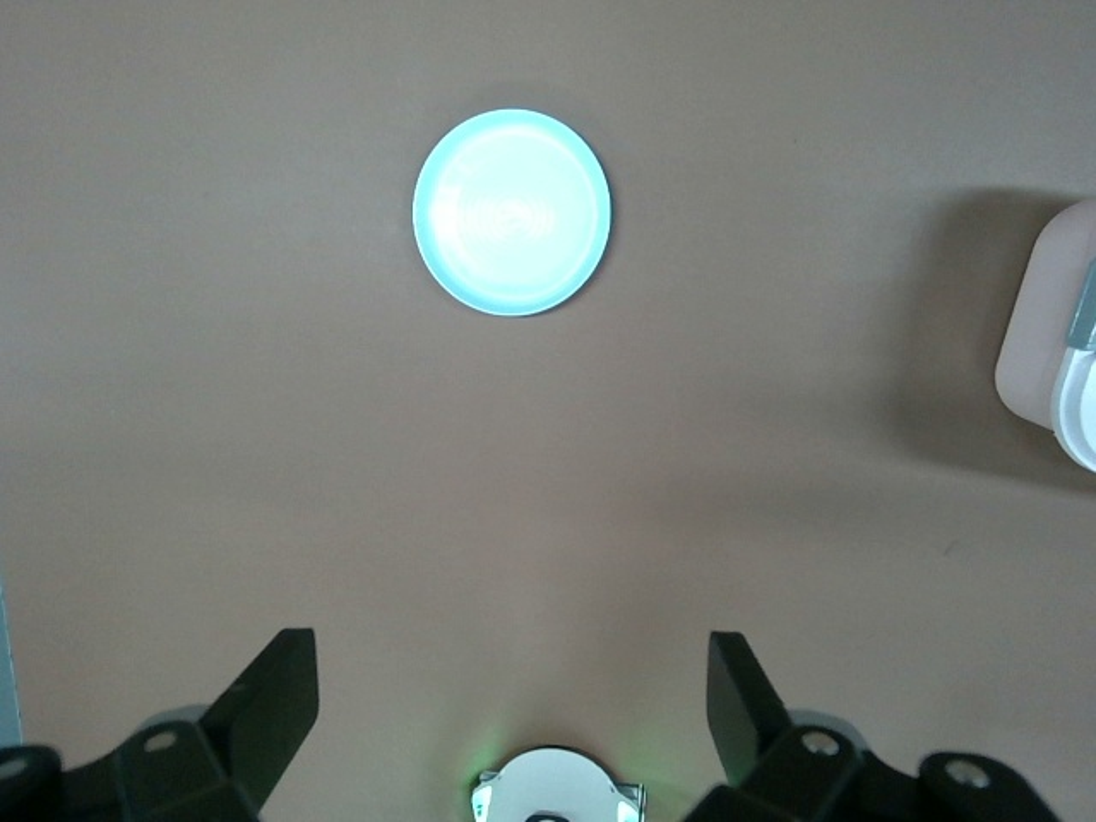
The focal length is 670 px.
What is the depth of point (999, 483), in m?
0.637
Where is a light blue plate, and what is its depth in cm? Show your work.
Location: (511, 209)
Edges: (440, 141), (583, 284)
Span in the image = sqrt((583 - 440)^2 + (284 - 141)^2) = 202 px
Physical span: about 18.4 cm
Distance = focal length * physical span / span in the image = 670 * 18.4 / 202 = 61.0 cm
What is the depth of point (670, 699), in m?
0.714
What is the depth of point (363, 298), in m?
0.657
